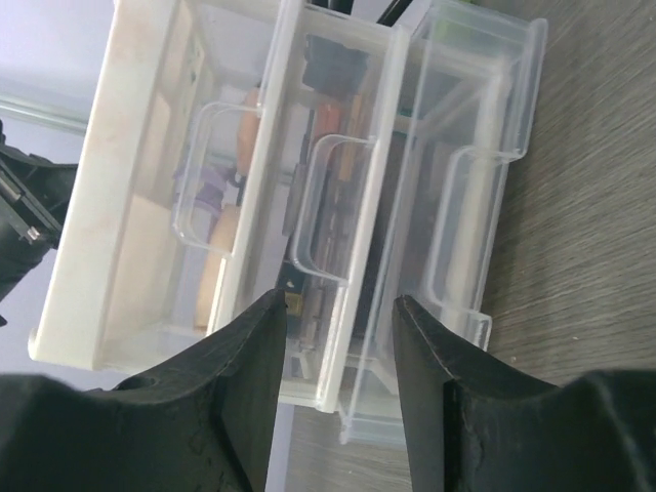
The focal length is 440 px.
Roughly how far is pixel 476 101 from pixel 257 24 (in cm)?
11.7

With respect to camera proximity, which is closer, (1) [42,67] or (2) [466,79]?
(2) [466,79]

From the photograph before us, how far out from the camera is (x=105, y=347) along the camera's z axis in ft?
0.671

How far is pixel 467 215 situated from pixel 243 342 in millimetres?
167

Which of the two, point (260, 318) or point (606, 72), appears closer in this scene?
point (260, 318)

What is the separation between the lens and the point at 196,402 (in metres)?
0.062

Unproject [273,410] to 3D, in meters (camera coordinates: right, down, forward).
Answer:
(-0.015, 0.045, 0.122)

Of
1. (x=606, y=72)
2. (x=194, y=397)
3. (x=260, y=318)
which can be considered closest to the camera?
(x=194, y=397)

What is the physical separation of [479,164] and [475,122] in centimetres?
2.2

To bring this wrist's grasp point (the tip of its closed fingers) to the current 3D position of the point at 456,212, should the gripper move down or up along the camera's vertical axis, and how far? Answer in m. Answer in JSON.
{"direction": "up", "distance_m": 0.038}

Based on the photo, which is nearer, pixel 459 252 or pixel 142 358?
pixel 142 358

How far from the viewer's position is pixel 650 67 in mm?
200

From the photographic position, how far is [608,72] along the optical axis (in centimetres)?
22.4

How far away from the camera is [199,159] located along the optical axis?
0.700ft

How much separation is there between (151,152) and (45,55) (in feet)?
2.035

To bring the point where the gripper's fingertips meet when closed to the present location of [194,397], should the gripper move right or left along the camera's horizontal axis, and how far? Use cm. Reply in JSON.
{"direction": "left", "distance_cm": 2.2}

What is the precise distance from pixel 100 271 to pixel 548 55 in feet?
0.938

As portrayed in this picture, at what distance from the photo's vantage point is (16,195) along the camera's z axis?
371 mm

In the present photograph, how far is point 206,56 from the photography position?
0.217 metres

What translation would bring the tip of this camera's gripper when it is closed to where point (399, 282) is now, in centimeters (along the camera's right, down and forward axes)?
(3.4, -0.1, 8.2)

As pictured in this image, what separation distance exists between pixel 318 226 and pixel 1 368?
2.231 ft

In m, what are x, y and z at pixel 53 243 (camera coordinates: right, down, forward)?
(-0.231, -0.002, 0.381)

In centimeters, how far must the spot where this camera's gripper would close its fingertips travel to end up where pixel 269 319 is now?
3.5

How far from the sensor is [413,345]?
0.103 metres

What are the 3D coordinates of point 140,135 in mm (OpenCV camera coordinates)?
(-84, -49, 202)

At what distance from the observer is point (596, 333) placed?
19.8 centimetres

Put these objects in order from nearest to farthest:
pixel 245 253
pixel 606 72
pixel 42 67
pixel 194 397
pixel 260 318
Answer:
pixel 194 397, pixel 260 318, pixel 245 253, pixel 606 72, pixel 42 67
